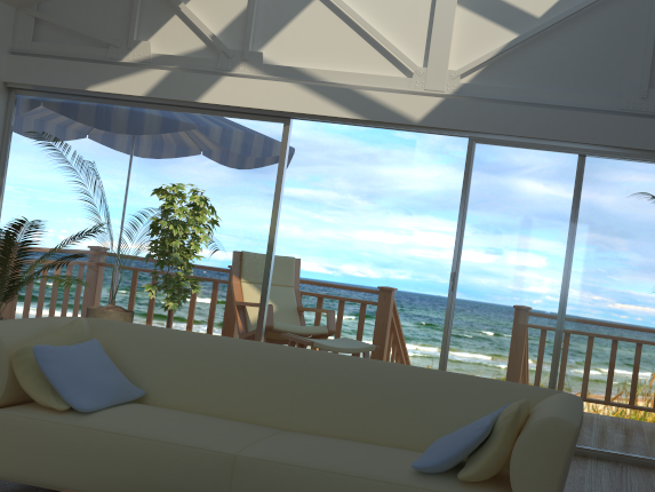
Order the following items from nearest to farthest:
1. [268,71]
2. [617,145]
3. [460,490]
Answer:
[460,490] → [617,145] → [268,71]

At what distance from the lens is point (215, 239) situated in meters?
7.25

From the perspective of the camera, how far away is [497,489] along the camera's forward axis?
144 inches

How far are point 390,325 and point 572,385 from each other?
2.68 metres

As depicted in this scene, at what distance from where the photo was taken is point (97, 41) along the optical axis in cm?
753

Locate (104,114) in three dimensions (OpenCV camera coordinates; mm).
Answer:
(-1614, -953, 7524)

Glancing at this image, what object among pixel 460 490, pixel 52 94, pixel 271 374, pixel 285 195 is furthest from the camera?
pixel 285 195

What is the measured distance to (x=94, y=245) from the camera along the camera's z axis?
751 cm

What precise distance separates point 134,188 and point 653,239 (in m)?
3.66

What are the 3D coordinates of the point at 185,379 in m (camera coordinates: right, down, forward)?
(-0.62, 0.59, 4.53)

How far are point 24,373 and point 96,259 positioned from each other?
346 cm

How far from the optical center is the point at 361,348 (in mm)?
7543

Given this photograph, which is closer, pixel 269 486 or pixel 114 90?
pixel 269 486

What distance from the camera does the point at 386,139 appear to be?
13472 millimetres

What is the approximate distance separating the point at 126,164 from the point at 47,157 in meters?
0.63

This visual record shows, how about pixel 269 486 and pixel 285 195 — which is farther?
pixel 285 195

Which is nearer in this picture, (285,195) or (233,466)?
(233,466)

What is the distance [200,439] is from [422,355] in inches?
381

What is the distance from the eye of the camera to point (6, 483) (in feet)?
14.0

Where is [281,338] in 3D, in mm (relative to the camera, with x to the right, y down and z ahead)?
(-369, 751, 8341)

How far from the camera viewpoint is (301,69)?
7041mm

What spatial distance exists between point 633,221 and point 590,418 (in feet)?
4.27

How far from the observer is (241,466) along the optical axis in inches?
148
